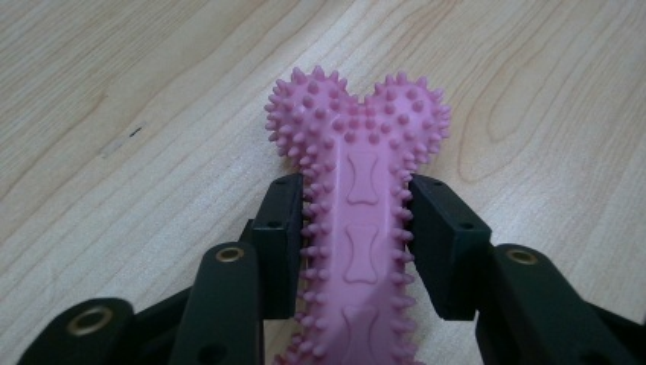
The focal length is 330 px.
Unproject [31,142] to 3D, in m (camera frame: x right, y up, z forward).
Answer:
(-0.108, 0.015, 0.121)

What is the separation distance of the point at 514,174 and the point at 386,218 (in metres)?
0.073

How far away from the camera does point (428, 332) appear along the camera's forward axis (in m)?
0.107

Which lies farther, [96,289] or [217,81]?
[217,81]

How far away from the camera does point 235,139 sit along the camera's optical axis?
0.125 m

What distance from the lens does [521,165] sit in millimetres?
125

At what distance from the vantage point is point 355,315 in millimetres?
71

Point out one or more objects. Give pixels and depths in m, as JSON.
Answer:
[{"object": "bone toy", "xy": [358, 152], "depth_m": 0.085}]

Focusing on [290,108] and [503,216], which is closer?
[290,108]

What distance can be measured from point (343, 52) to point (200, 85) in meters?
0.060

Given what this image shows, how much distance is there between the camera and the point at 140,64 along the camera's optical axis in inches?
5.22

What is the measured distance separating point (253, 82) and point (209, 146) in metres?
0.031

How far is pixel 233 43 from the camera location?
13.7cm

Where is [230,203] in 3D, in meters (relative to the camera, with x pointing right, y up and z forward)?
(-0.033, -0.007, 0.117)

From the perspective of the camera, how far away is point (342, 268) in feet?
0.246

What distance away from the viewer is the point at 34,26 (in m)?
0.136

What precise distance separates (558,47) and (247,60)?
132 millimetres

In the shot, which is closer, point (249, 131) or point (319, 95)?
point (319, 95)
